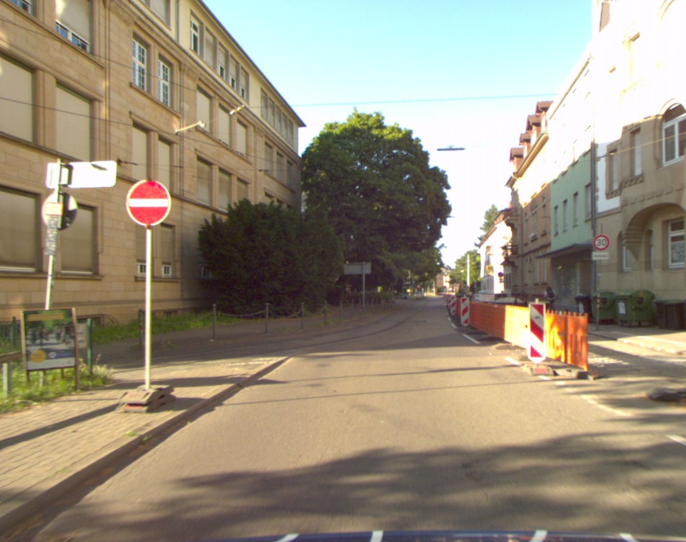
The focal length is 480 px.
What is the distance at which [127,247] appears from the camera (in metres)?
20.4

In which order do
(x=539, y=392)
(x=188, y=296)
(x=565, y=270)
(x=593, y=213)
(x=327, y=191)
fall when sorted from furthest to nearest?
(x=327, y=191) → (x=565, y=270) → (x=188, y=296) → (x=593, y=213) → (x=539, y=392)

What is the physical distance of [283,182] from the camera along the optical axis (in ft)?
129

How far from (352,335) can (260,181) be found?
19.6m

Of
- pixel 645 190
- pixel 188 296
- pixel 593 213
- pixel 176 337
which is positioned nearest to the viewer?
pixel 176 337

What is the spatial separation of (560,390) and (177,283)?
64.3ft

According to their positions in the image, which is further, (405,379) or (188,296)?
(188,296)

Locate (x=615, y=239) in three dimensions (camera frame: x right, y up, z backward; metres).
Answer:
(12.32, 1.41, -20.87)

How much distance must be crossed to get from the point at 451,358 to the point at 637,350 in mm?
5906

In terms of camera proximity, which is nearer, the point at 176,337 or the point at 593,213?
the point at 176,337

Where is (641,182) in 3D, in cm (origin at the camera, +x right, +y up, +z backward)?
(1185, 349, -1838)

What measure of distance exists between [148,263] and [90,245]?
3512 mm

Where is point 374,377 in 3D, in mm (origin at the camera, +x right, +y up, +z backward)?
(727, -2344, -10467)

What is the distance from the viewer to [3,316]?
14.7 m

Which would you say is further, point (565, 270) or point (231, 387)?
point (565, 270)

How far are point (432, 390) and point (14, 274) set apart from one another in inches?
537

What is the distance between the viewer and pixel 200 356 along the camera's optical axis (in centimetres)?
1316

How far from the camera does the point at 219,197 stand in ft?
93.8

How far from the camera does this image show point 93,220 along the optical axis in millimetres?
18812

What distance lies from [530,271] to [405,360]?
3037 cm

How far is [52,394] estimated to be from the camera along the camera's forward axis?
7.66m

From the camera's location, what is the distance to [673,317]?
15.5m

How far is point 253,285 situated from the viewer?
78.5 feet
